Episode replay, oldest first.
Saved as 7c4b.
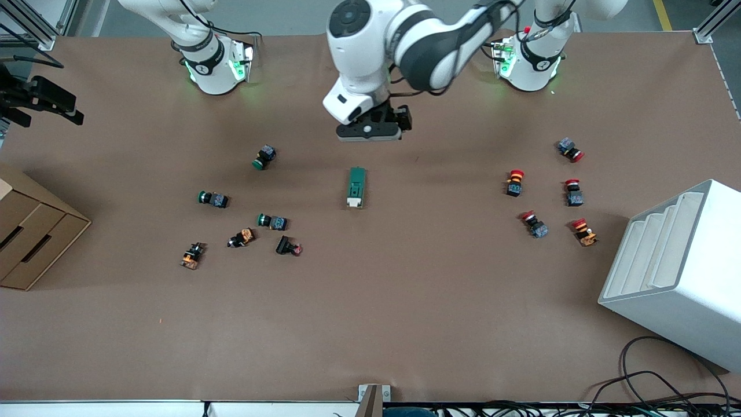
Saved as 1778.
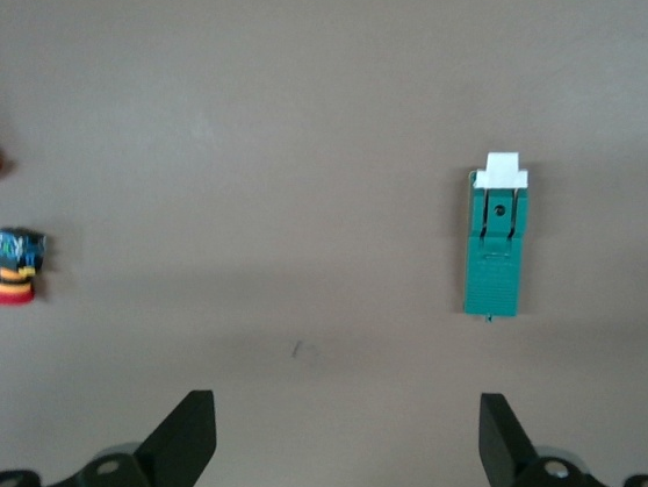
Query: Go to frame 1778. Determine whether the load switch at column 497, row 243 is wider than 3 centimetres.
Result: Yes.
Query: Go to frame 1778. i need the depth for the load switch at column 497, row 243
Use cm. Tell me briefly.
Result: 36.3 centimetres or so.
